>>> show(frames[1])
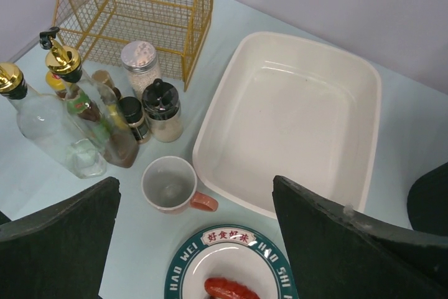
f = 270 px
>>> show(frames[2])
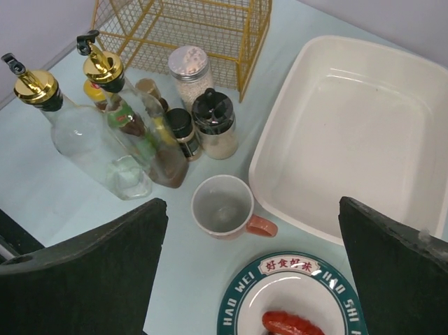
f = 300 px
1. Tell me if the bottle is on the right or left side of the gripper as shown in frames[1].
Left
